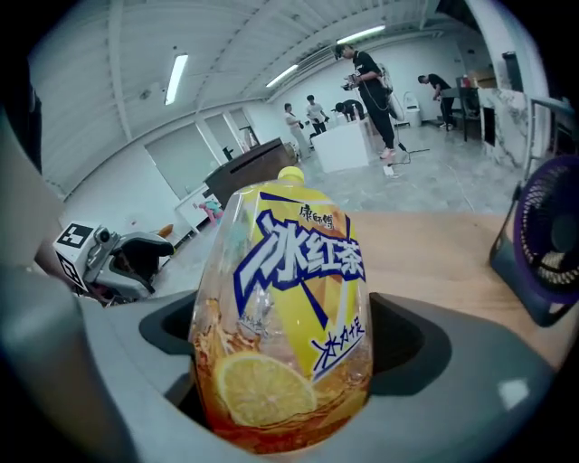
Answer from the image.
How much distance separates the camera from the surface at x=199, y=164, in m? 3.16 metres
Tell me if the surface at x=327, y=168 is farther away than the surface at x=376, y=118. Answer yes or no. Yes
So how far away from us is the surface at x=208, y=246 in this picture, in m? 1.94 metres
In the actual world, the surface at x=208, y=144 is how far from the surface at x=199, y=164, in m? 0.66 metres
